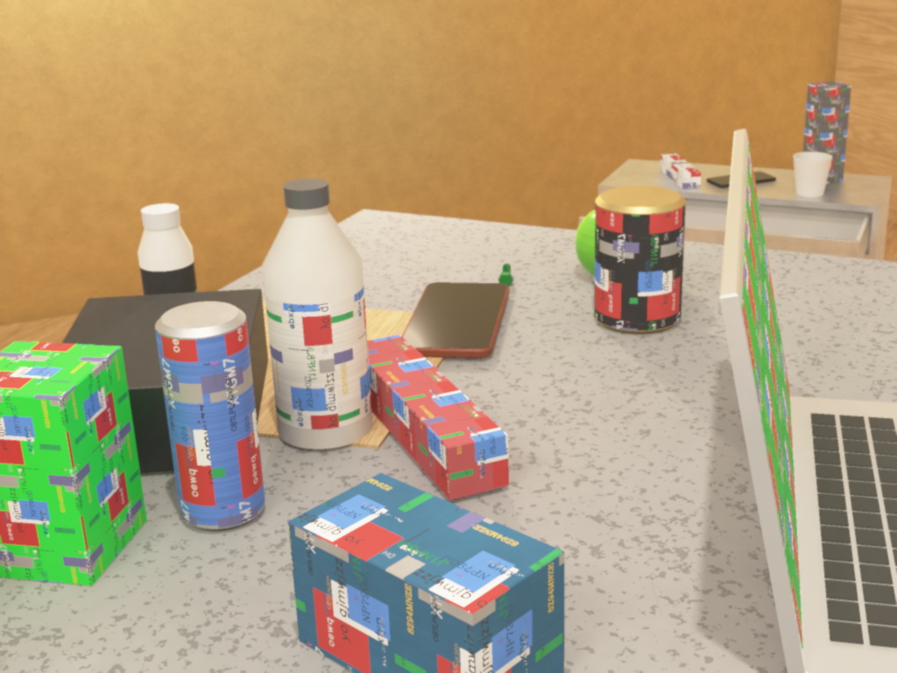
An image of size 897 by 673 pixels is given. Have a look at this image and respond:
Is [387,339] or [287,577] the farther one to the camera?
[387,339]

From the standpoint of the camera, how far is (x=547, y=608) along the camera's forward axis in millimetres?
582

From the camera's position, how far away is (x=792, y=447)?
0.777 meters

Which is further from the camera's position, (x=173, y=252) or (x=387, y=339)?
(x=173, y=252)

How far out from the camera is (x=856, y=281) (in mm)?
1123

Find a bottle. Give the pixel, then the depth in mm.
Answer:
(316, 325), 808 mm

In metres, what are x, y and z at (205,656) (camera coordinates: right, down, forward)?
(-0.126, 0.166, 0.635)

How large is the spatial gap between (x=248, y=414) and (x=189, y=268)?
309 mm

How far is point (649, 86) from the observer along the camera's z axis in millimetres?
4270

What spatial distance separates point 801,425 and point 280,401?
0.356m

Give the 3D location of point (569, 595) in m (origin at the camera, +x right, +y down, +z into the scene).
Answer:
(0.067, 0.143, 0.674)

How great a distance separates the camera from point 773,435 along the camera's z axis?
60.5 centimetres

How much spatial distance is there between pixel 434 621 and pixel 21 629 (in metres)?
0.250

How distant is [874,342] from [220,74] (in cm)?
302.3

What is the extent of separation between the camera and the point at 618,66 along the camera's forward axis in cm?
420.0

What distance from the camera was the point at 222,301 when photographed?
94.3 centimetres

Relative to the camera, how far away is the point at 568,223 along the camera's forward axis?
14.236ft

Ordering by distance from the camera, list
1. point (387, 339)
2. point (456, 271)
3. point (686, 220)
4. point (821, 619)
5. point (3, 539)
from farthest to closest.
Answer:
point (686, 220), point (456, 271), point (387, 339), point (3, 539), point (821, 619)
